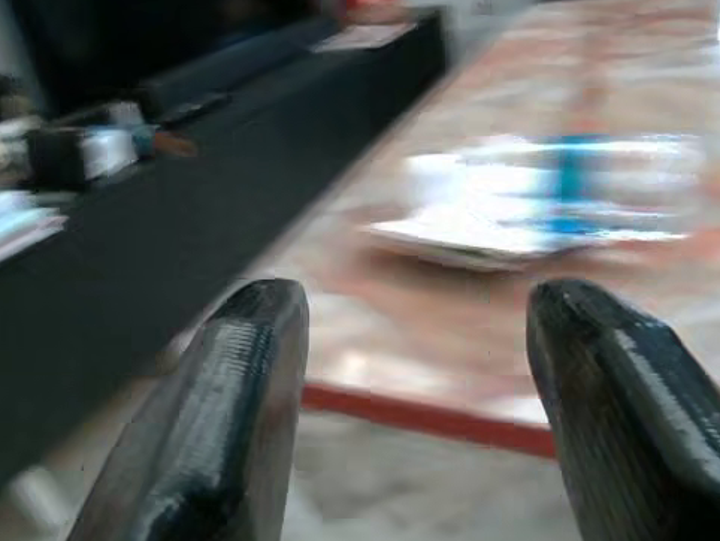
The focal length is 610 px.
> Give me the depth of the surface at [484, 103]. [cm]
54 centimeters
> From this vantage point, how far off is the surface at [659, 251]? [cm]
30 centimeters
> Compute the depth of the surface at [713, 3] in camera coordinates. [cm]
76 centimeters
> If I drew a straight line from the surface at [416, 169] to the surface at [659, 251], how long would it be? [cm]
14 centimeters
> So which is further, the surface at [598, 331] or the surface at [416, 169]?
The surface at [416, 169]
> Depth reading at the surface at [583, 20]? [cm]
79 centimeters
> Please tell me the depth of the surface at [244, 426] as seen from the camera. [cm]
6 centimeters
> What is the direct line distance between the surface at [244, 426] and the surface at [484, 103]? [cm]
52 centimeters
